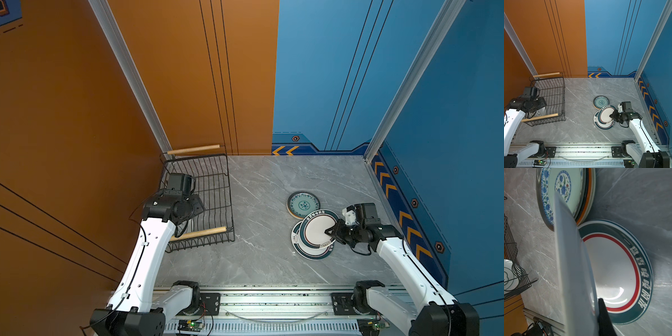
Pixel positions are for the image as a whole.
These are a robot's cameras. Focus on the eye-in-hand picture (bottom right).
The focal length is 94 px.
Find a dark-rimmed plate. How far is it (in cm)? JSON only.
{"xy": [615, 269], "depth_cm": 15.8}
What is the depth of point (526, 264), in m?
0.453
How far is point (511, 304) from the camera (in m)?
0.640
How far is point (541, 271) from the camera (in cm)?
37.1
